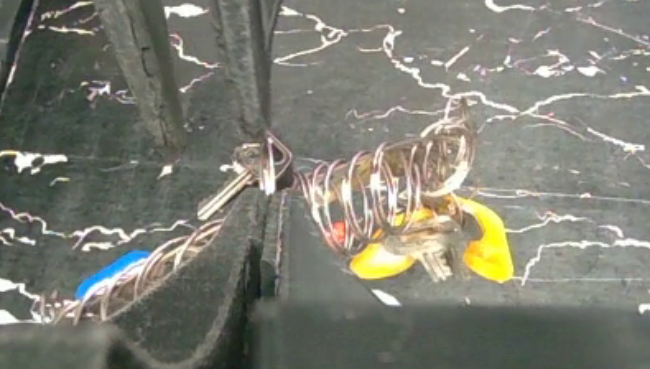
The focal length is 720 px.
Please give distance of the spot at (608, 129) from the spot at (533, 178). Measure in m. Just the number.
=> 0.047
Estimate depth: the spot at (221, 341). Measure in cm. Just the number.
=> 7.3
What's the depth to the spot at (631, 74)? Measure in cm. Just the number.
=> 36.1
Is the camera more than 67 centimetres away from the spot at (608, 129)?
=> no
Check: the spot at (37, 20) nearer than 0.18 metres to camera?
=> no
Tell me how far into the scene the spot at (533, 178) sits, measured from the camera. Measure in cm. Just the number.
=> 34.1
